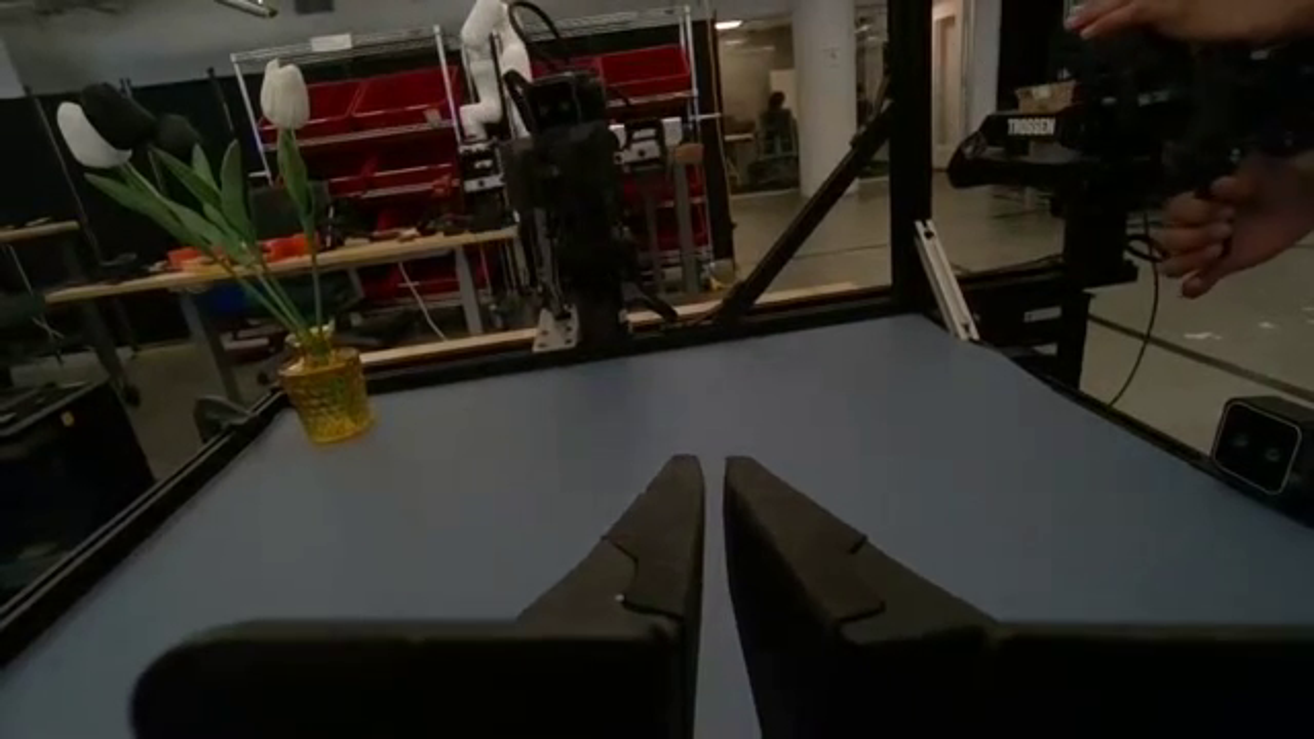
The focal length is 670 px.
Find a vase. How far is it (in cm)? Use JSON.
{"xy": [321, 376], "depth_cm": 61.0}
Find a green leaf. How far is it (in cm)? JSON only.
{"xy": [235, 177], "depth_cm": 54.1}
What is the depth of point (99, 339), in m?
3.29
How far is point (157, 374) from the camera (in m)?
4.00
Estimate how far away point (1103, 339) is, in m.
2.83
